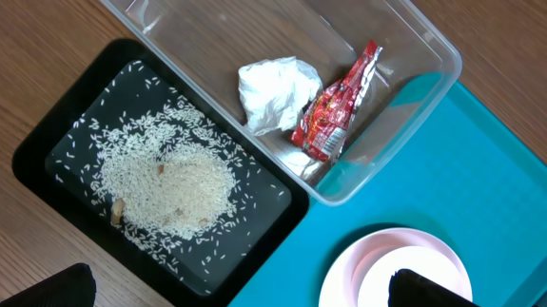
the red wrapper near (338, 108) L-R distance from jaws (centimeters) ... 10.2 to the right
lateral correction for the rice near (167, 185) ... left
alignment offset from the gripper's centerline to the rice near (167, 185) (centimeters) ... 8.7 to the left, then 9.8 down
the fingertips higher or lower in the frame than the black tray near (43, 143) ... lower
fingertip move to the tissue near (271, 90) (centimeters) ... 2.9 to the right, then 0.8 up, then 25.2 forward
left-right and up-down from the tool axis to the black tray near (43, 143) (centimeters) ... 21.6 to the left, then 4.5 down
